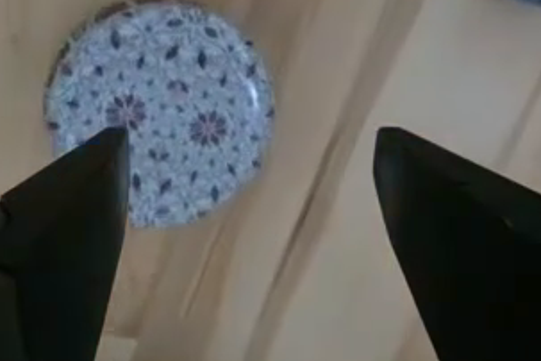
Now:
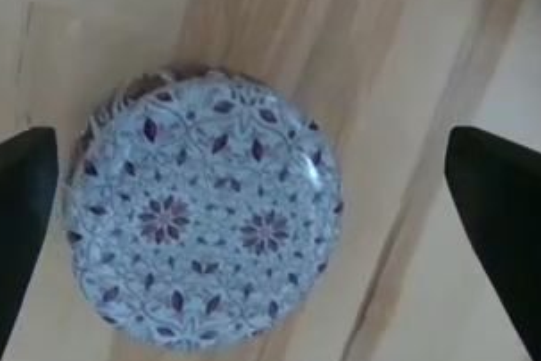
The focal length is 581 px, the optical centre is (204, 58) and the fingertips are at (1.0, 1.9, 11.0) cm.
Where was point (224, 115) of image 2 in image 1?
[175, 29]
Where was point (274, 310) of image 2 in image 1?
[215, 194]
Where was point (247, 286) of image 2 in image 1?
[193, 173]
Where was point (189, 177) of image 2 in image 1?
[146, 79]
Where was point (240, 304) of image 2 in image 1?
[187, 188]
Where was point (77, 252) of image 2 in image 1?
[56, 138]
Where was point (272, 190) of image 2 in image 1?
[214, 93]
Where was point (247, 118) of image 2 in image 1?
[194, 33]
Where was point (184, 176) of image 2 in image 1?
[143, 77]
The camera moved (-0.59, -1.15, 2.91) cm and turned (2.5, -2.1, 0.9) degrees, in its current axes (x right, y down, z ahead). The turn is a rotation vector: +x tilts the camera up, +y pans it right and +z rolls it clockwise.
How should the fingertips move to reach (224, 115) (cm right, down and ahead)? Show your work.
In image 1: (175, 29)
Lens distortion: small
With the camera's turn undone = (175, 29) rotated by (-2.5, 2.1, -0.9) degrees = (196, 55)
Disparity in y = 55 − 115 = -60 px
Pixels from centre = 55 − 58 = -3 px
Depth = (focal length × move down − pixels from centre × move ahead) / disparity = (581 × (-1.15) − (-3) × 2.91) / (-60) = (-668.15 − (-8.73)) / (-60) = -659.42 / (-60) = 11.0 cm
Right of the camera = (x − centre x) × depth / focal length = (224 − 204) × 11.0 / 581 = 0.4 cm
Down from the camera = (y − centre y) × depth / focal length = (115 − 58) × 11.0 / 581 = 1.1 cm
Offset = (right, down, depth) − fingertips = (0.4, 1.1, 11.0) − (1.0, 1.9, 11.0) = (-0.6, -0.8, 0.0) cm
If I closed now, would that point be between the fingertips? yes
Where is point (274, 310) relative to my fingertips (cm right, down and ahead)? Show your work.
In image 1: (215, 194)
Lens distortion: small
With the camera's turn undone = (215, 194) rotated by (-2.5, 2.1, -0.9) degrees = (239, 221)
Disparity in y = 221 − 310 = -89 px
Pixels from centre = 221 − 58 = 163 px
Depth = (focal length × move down − pixels from centre × move ahead) / disparity = (581 × (-1.15) − 163 × 2.91) / (-89) = (-668.15 − 474.33) / (-89) = -1142.48 / (-89) = 12.8 cm
Right of the camera = (x − centre x) × depth / focal length = (274 − 204) × 12.8 / 581 = 1.5 cm
Down from the camera = (y − centre y) × depth / focal length = (310 − 58) × 12.8 / 581 = 5.6 cm
Offset = (right, down, depth) − fingertips = (1.5, 5.6, 12.8) − (1.0, 1.9, 11.0) = (0.5, 3.7, 1.8) cm
If I closed now, would that point be between the fingertips? no
